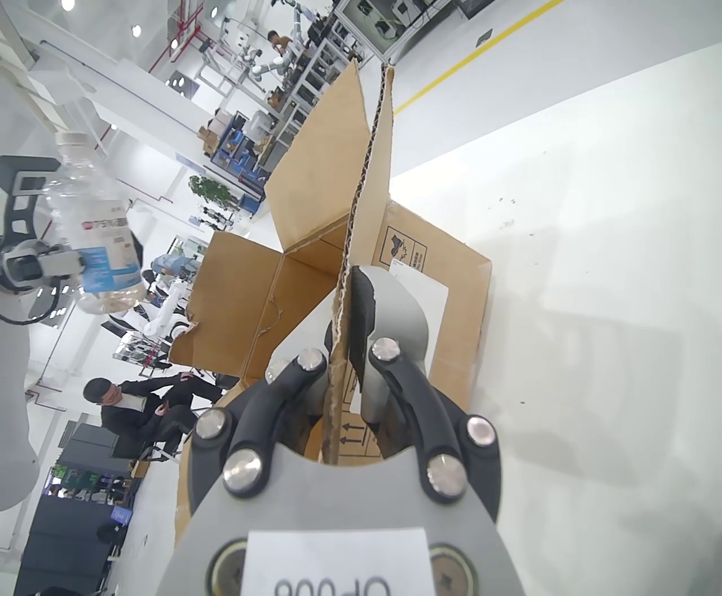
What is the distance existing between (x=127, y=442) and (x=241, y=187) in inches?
177.61

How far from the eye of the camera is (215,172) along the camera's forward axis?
4.988 metres

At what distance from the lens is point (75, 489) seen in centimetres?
308.9

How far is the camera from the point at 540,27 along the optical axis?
1.324 meters

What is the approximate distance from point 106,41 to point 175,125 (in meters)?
1.509

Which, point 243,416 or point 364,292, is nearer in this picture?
point 243,416

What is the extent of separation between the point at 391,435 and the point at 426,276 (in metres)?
0.156

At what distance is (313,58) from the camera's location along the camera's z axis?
3.889 meters

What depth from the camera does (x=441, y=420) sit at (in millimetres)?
67

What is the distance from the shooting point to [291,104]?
14.451 feet

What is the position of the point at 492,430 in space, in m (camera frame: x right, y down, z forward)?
(0.036, 0.037, 0.068)

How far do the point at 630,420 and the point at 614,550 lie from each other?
0.298 ft

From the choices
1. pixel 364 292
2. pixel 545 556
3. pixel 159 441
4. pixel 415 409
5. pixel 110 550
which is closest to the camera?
pixel 415 409

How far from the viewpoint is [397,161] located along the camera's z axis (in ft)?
6.657

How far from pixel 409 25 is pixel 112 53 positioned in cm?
477.1

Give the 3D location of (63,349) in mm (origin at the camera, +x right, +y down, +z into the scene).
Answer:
(-4836, 1049, 4228)

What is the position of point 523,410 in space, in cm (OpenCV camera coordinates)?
(16.1, 11.5, 24.4)

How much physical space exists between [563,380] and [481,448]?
23.0 centimetres

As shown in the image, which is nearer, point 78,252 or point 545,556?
point 545,556

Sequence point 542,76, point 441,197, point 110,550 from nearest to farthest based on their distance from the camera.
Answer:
point 441,197 < point 542,76 < point 110,550

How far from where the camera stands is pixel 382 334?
9.1 cm

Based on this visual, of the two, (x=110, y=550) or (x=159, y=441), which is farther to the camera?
(x=110, y=550)

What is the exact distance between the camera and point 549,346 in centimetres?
24.8
